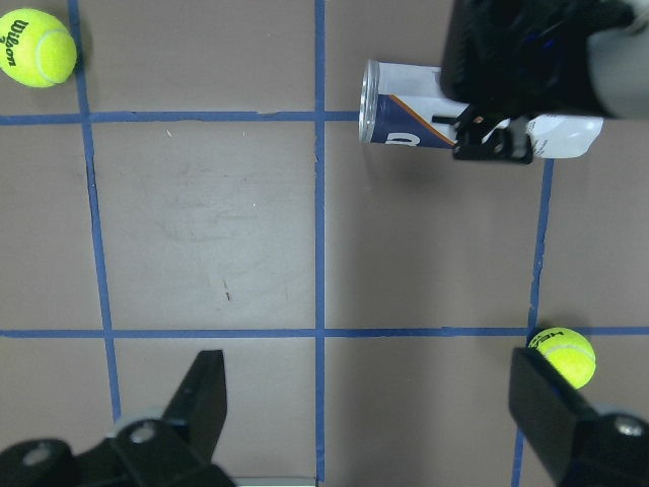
Q1. Could you figure out which of pixel [378, 69] and pixel [175, 325] is farther away? Reply in plain English.
A1. I'd go with pixel [175, 325].

Q2. Could you figure out which of pixel [43, 455] and pixel [534, 332] is farther away? Reply in plain English.
A2. I'd go with pixel [534, 332].

Q3. Could you figure out which of pixel [29, 179] and pixel [467, 140] is farther away? Reply in plain English.
A3. I'd go with pixel [29, 179].

